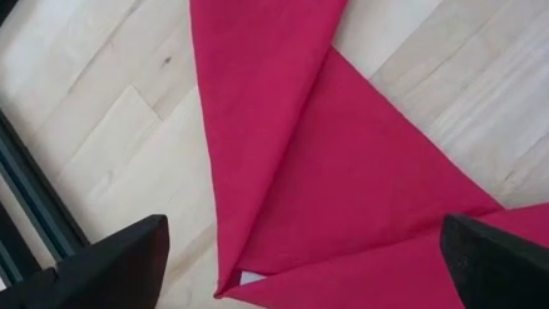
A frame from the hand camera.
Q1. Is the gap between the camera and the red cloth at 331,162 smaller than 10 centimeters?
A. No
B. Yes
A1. A

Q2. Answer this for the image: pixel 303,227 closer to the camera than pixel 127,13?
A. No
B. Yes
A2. B

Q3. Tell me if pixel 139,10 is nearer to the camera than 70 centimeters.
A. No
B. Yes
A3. B

